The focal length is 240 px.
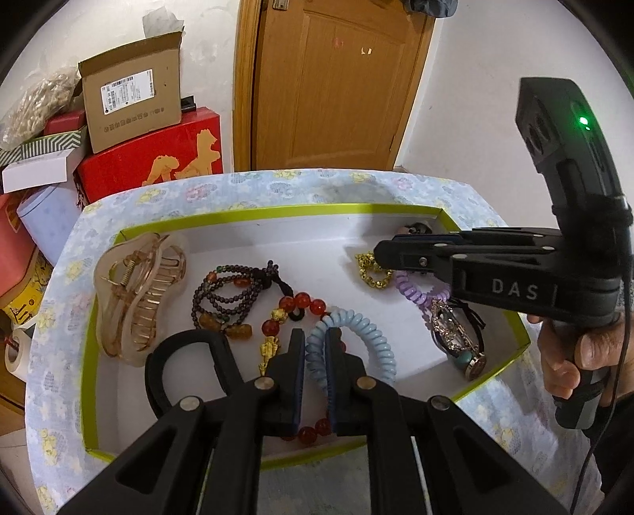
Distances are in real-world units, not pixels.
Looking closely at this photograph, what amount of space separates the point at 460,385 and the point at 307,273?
0.137 meters

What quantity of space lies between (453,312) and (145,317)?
21.2 centimetres

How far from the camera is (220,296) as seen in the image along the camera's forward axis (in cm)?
14.8

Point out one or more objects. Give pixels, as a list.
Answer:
- blue coil hair tie (357, 329)

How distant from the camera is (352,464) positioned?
0.098 m

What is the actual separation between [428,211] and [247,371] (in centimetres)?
20.1

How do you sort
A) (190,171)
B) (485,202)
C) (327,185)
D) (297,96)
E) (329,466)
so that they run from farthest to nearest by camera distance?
1. (297,96)
2. (190,171)
3. (485,202)
4. (327,185)
5. (329,466)

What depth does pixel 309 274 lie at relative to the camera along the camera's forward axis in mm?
175

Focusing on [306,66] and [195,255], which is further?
[306,66]

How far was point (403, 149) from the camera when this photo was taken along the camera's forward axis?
4.054 ft

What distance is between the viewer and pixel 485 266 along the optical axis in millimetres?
75

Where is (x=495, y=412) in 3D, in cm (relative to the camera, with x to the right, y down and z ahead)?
(13.2, 10.2, 11.7)

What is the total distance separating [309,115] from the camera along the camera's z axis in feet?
2.554

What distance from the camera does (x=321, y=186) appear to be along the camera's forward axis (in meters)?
0.258

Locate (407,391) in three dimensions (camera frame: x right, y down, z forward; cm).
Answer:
(5.7, 7.2, 12.7)

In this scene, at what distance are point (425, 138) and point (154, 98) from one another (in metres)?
1.291

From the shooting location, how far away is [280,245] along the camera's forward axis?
0.614 ft

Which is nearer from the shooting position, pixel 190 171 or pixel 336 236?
pixel 336 236
